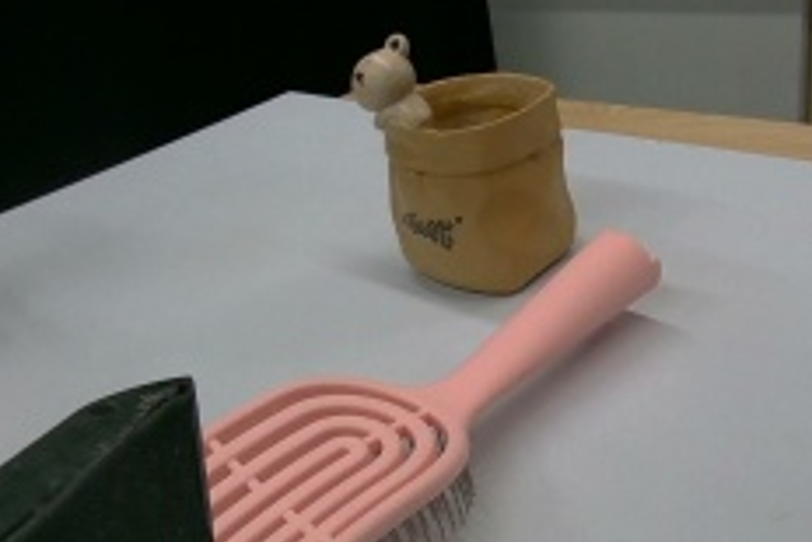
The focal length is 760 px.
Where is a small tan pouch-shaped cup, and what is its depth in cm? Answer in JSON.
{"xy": [477, 190], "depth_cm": 30.7}
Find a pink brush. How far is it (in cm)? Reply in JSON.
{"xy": [341, 452], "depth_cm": 21.9}
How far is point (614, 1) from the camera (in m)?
1.467
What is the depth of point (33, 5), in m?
0.858
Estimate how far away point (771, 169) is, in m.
0.391
